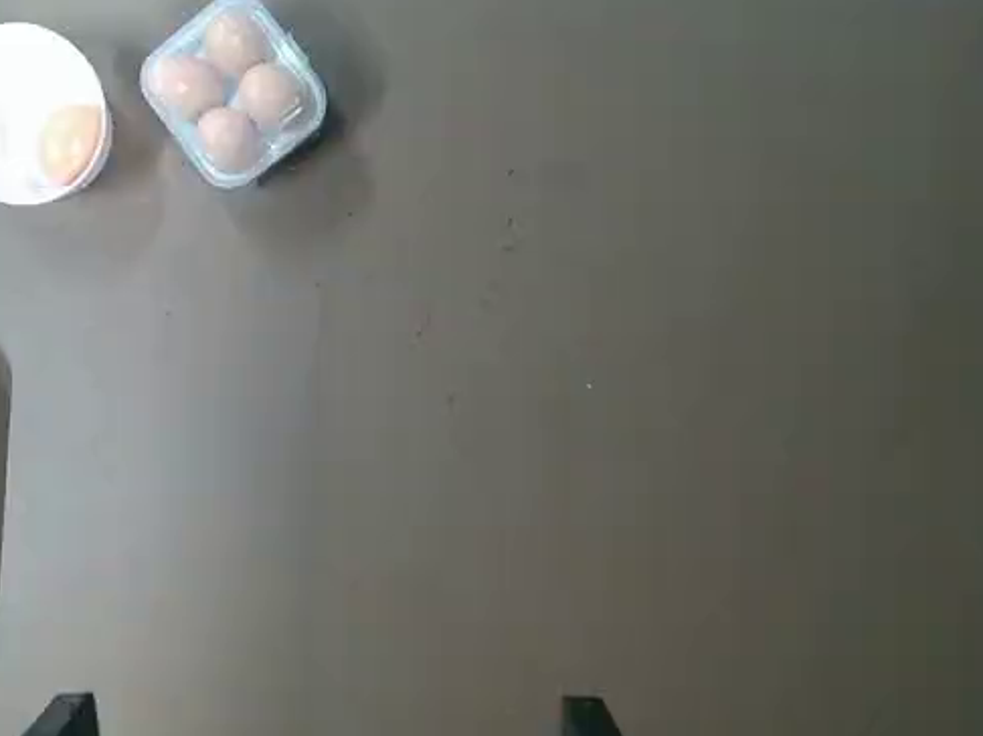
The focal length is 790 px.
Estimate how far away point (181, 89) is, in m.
0.512
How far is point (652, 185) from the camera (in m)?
0.570
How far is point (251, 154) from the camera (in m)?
0.528
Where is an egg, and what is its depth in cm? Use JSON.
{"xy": [235, 35], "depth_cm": 50.2}
